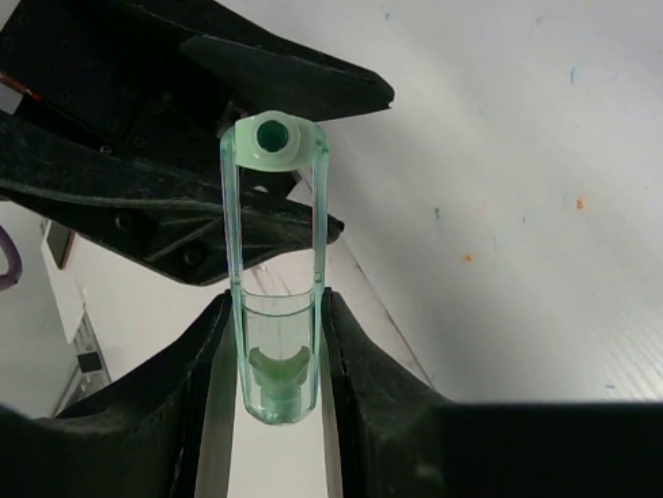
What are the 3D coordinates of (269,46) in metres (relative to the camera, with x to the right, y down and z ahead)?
(-0.020, -0.065, 0.169)

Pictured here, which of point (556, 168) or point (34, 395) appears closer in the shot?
point (556, 168)

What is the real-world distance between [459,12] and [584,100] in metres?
0.093

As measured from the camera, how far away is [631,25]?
0.819 feet

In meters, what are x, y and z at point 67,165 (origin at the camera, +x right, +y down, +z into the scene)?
(-0.081, -0.026, 0.160)

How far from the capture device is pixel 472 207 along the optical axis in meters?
0.316

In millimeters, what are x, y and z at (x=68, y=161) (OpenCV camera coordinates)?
(-81, -27, 160)

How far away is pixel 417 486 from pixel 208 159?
18.4 cm

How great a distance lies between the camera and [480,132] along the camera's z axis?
1.013 feet

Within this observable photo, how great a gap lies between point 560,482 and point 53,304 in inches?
45.83

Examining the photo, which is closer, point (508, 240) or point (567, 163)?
point (567, 163)

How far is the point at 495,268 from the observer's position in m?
0.309

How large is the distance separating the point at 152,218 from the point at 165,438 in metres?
0.142

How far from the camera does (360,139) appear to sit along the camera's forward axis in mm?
375

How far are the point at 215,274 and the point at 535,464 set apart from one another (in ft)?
0.594

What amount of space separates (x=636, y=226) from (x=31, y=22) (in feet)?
0.863

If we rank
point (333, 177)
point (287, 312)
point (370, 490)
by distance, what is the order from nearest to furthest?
point (370, 490)
point (287, 312)
point (333, 177)

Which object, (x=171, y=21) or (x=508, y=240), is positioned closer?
(x=171, y=21)

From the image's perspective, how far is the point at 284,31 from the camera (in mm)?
424

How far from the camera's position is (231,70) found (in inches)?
7.33

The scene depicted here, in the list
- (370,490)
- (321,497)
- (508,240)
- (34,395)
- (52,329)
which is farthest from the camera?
(34,395)

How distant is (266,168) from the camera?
0.424 feet

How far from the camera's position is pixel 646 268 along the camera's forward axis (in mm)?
254
